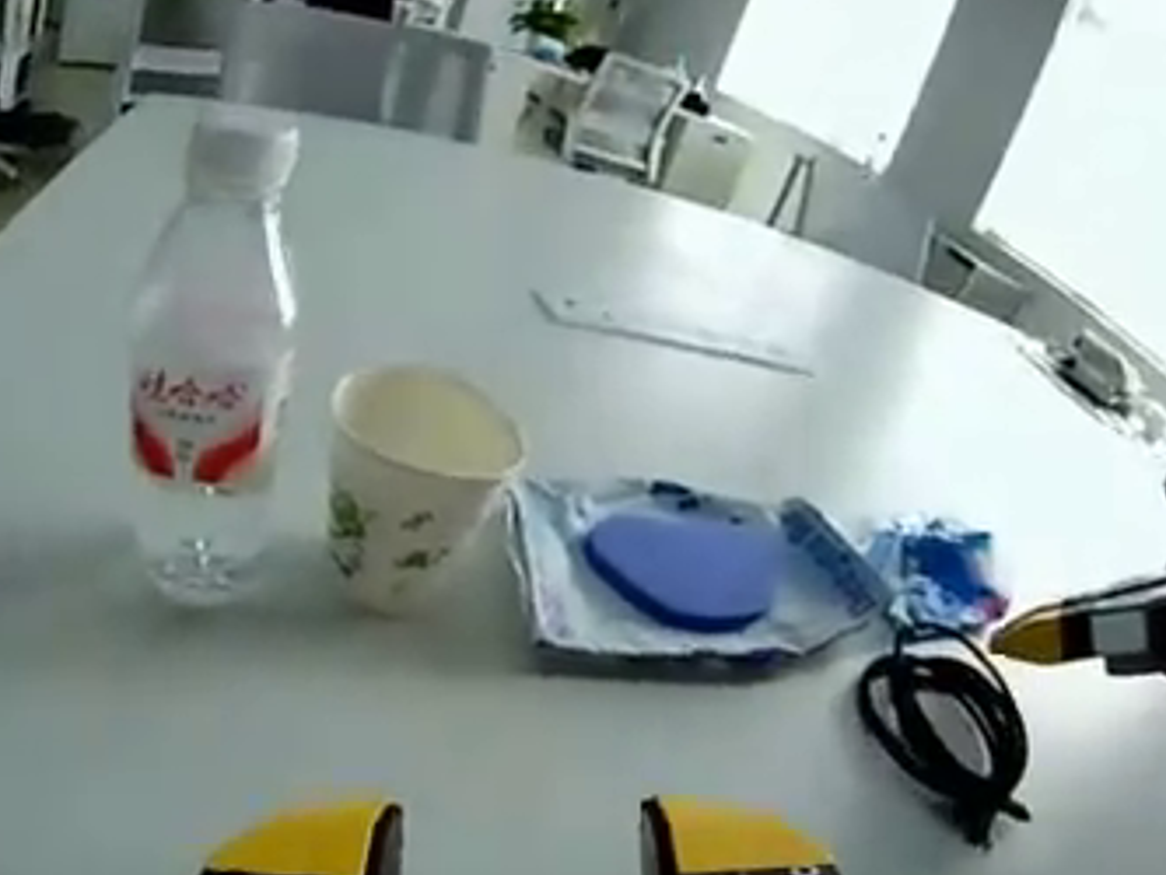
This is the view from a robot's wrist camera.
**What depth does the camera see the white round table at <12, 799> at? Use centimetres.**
approximately 17.5 centimetres

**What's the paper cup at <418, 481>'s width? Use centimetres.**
approximately 6.3 centimetres

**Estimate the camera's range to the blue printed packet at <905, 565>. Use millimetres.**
approximately 418 millimetres

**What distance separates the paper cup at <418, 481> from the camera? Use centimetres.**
approximately 24.5 centimetres

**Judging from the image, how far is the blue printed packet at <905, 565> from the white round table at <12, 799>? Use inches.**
approximately 18.5 inches

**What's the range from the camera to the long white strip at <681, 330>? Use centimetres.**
approximately 65.0 centimetres

